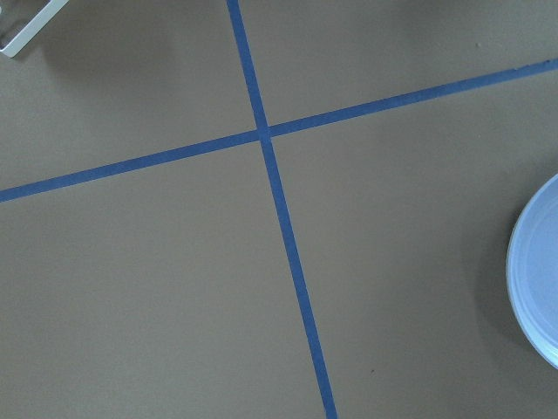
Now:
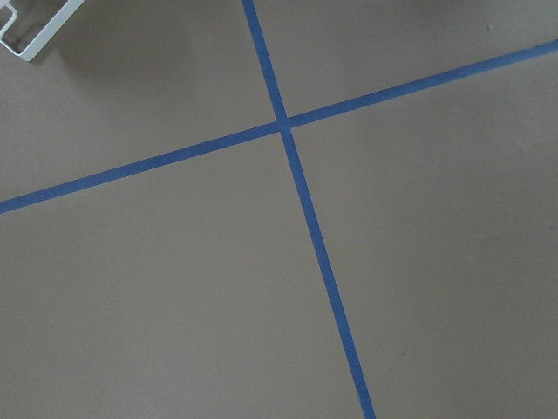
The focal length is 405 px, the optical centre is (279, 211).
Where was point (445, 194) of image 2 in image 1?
[423, 211]
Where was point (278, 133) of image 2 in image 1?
[258, 142]
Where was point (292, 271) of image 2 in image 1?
[265, 282]
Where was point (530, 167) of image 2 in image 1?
[512, 188]
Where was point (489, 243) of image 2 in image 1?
[466, 264]
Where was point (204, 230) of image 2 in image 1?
[178, 235]
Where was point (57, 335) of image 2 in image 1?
[26, 333]
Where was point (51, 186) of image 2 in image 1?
[28, 183]
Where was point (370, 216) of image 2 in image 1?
[347, 231]
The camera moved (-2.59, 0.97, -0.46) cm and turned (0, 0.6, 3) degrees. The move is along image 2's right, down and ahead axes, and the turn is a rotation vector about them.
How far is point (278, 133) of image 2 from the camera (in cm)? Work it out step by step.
Match in image 1: (258, 142)
Lens distortion: small
Corrected for the turn = (258, 142) rotated by (0, -0.6, -3) degrees = (250, 143)
Parallax in x = 250 − 278 = -28 px
Pixels from centre = 250 − 279 = -29 px
Depth = (focal length × move right − pixels from centre × move ahead) / parallax = (405 × (-2.59) − (-29) × (-0.46)) / (-28) = (-1048.95 − 13.34) / (-28) = -1062.29 / (-28) = 37.9 cm
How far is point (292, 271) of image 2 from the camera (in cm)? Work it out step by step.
Match in image 1: (265, 282)
Lens distortion: small
Corrected for the turn = (265, 282) rotated by (0, -0.6, -3) degrees = (264, 283)
Parallax in x = 264 − 292 = -28 px
Pixels from centre = 264 − 279 = -15 px
Depth = (focal length × move right − pixels from centre × move ahead) / parallax = (405 × (-2.59) − (-15) × (-0.46)) / (-28) = (-1048.95 − 6.9) / (-28) = -1055.85 / (-28) = 37.7 cm
